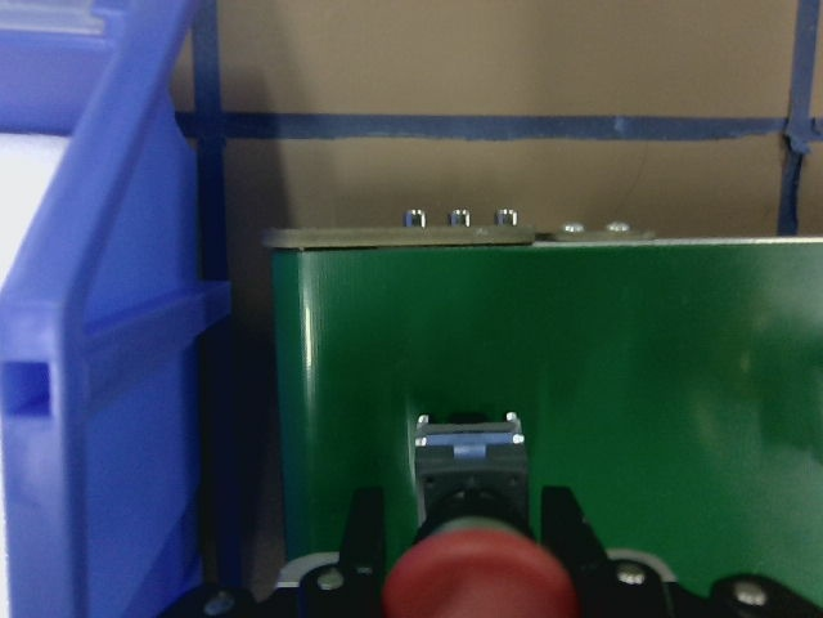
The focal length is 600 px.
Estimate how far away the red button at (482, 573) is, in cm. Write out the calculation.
True size ≈ 3.4 cm
Endpoints: (390, 573), (566, 573)
Size in the image = 566 - 390 = 176 px
Depth = focal length · true size / size in the image = 600 · 3.4 / 176 = 11.6 cm
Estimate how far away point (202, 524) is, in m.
0.254
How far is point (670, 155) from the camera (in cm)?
25.2
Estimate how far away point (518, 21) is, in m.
0.238
